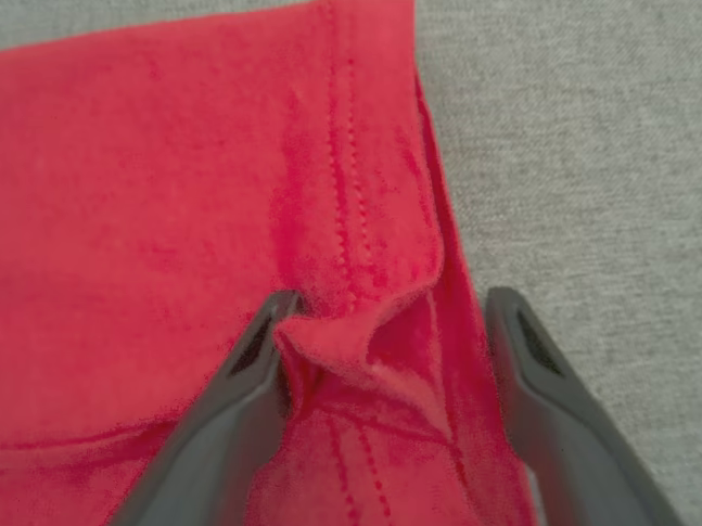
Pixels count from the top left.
Question: distance camera point (x=553, y=405)
[millimeters]
Answer: 76 mm

Question: farther from camera: point (x=661, y=21) or point (x=97, y=317)?
Answer: point (x=661, y=21)

Question: How far do you reckon point (x=518, y=136) is from point (x=97, y=317) in millimeters?
Answer: 95 mm

Question: Which one is farther, camera-wise: point (x=673, y=29) or point (x=132, y=361)?
Answer: point (x=673, y=29)

Question: between point (x=518, y=136) and point (x=342, y=403) which is further from camera
Answer: point (x=518, y=136)

